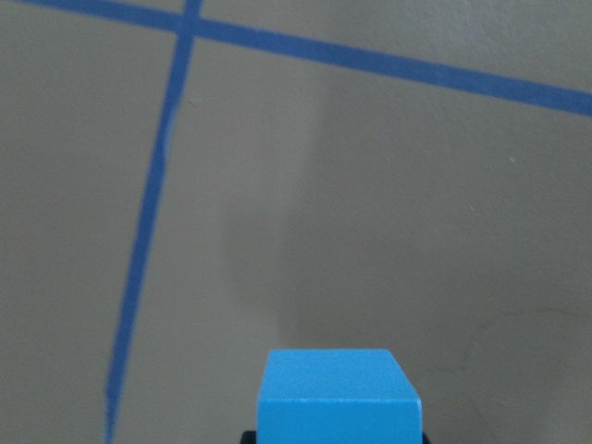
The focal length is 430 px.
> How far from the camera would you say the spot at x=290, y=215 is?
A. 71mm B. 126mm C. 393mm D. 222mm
D.
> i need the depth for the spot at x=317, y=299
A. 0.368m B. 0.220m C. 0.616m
B.
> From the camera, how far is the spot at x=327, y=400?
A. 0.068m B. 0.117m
B.
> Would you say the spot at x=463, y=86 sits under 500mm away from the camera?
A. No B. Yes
B.
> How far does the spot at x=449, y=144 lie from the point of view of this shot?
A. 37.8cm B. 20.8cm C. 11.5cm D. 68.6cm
B.
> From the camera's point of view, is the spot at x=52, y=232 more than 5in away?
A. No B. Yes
B.
